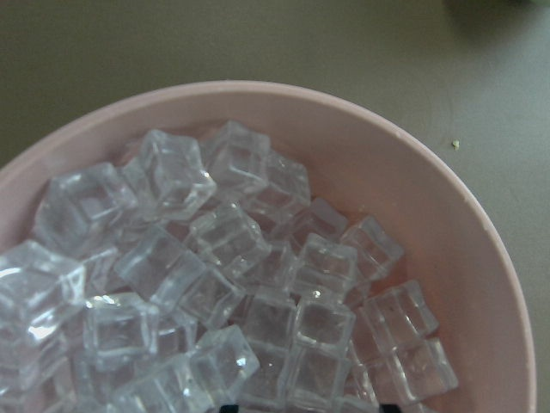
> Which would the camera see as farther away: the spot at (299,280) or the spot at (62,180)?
The spot at (299,280).
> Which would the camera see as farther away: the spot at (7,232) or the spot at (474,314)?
The spot at (474,314).
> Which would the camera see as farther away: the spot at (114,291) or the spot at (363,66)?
The spot at (363,66).
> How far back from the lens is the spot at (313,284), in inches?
7.1 inches.
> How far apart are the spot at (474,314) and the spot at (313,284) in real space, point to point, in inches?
2.6 inches.
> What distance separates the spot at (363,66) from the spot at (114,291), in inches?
7.4 inches.
